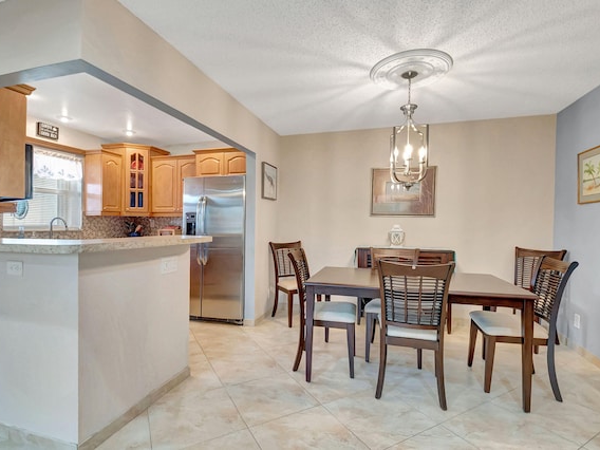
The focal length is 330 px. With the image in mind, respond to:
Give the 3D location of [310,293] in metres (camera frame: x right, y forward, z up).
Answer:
(0.07, 2.52, -0.52)

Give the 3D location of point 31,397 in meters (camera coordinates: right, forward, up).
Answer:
(-1.42, 1.69, -0.91)

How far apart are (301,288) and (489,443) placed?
61.4 inches

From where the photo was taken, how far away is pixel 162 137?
186 inches

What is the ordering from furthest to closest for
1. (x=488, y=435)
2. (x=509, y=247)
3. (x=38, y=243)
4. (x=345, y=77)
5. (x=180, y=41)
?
(x=509, y=247), (x=345, y=77), (x=180, y=41), (x=488, y=435), (x=38, y=243)

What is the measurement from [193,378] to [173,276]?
81cm

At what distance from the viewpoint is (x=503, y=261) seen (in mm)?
3936

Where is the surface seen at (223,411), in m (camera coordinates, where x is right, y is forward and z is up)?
(-0.48, 2.05, -1.17)

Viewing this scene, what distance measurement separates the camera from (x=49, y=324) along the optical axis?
1652 millimetres

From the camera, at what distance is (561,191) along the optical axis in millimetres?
3645

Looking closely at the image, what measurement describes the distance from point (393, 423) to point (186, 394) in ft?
4.46

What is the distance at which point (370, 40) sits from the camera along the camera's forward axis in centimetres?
227

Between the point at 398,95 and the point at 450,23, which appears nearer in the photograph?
the point at 450,23

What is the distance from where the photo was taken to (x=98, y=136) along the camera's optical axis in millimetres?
4659

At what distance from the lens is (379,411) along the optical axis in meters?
2.11

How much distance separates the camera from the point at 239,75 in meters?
2.80

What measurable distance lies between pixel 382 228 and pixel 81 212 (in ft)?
13.4

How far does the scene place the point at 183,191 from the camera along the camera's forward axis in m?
4.29

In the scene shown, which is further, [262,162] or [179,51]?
[262,162]

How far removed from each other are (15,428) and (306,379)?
175 cm

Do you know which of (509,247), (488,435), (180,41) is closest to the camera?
(488,435)

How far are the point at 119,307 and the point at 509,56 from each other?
10.4 feet
